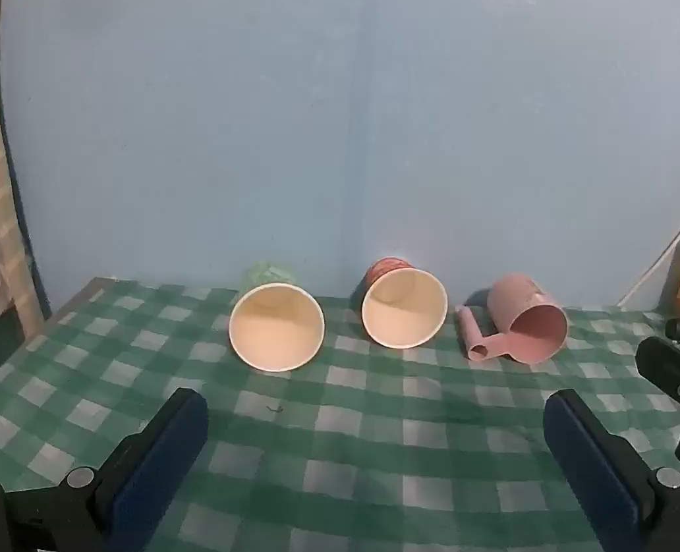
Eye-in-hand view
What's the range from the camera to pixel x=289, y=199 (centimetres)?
47 centimetres
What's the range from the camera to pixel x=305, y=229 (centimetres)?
49 centimetres
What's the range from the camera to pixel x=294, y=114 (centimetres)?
43 centimetres
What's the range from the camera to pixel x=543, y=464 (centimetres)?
27 centimetres
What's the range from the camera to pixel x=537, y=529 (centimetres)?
21 centimetres
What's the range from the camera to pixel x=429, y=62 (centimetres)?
40 centimetres
